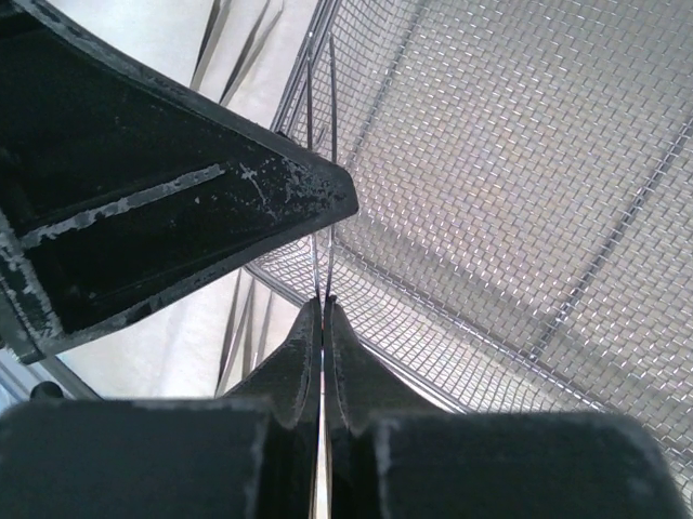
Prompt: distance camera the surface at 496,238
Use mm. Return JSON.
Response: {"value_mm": 275}

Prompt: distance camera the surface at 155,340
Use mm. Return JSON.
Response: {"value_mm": 397}

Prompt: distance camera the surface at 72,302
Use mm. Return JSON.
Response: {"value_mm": 95}

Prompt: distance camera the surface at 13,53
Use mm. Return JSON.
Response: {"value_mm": 84}

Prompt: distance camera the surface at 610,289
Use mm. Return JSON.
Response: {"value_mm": 253}

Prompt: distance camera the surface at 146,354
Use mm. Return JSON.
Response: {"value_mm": 403}

